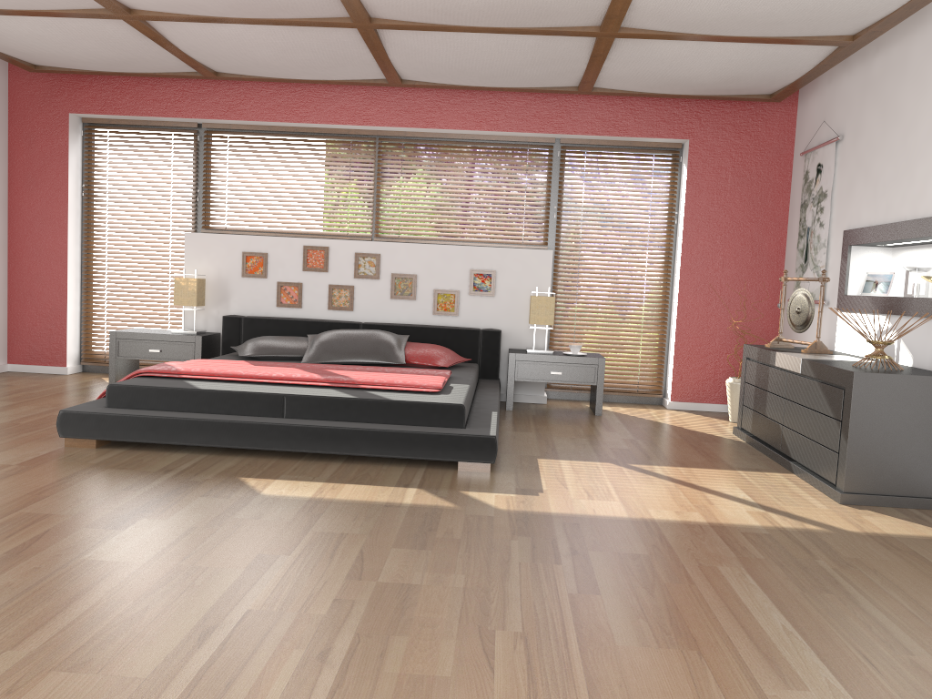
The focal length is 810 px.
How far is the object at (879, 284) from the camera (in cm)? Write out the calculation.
Endpoints: (860, 293), (893, 273)
True span ~ 23.4 cm
Span in the image = sqrt((893 - 860)**2 + (293 - 273)**2) = 39 px
Depth = focal length * true span / span in the image = 810 * 23.4 / 39 = 486.0 cm
